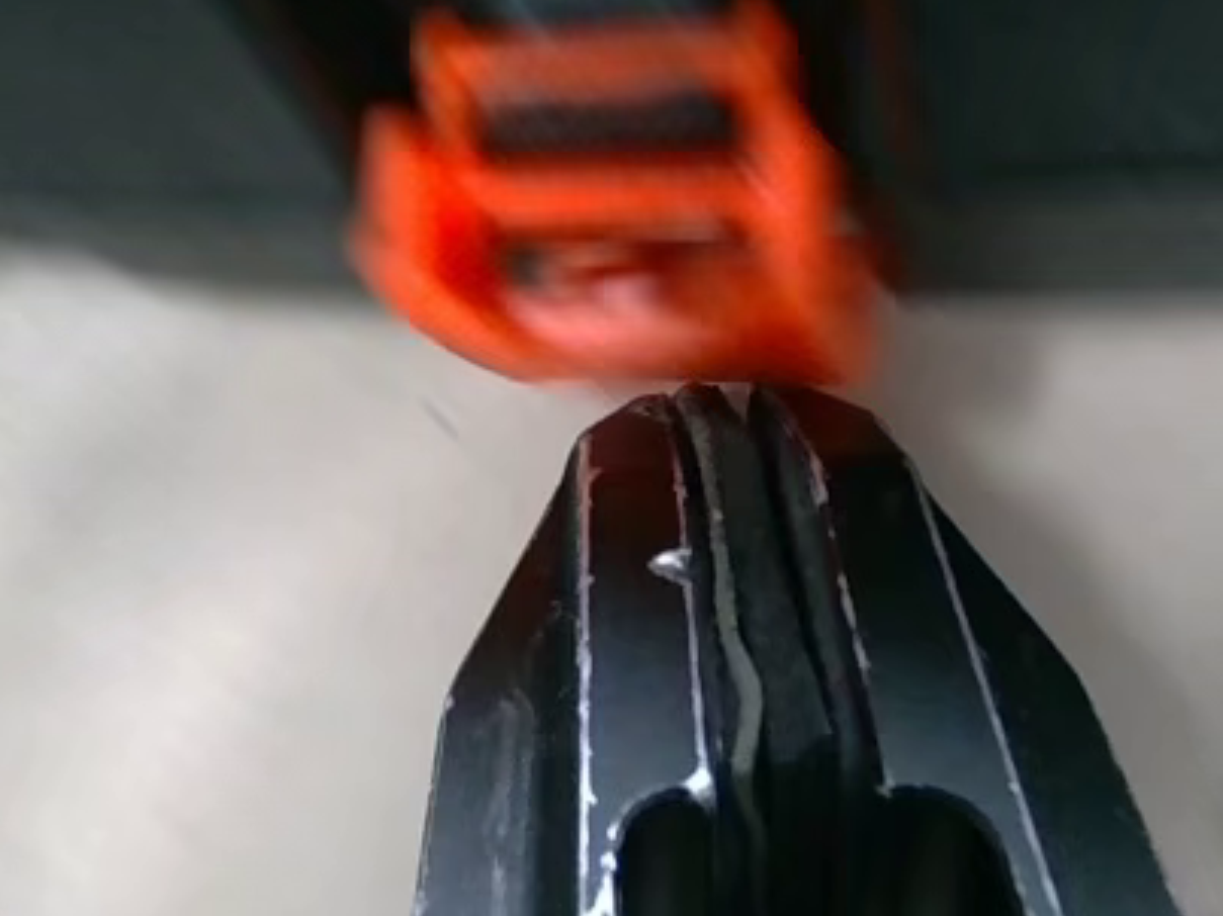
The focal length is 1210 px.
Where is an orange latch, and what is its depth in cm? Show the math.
Location: (608, 198)
Opposite edges: (613, 25), (613, 377)
Size in the image = 377 - 25 = 352 px
Physical size ≈ 2.3 cm
Distance = focal length * physical size / size in the image = 1210 * 2.3 / 352 = 7.9 cm
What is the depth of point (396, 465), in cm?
11.1
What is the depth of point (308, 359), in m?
0.118
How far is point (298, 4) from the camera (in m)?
0.076
